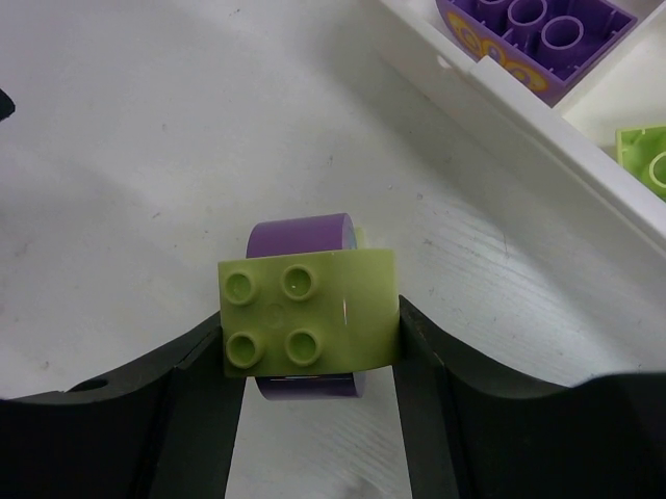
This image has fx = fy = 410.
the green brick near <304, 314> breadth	3.1 centimeters.
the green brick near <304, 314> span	4.8 centimeters.
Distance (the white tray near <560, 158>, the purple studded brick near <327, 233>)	7.0 centimeters.
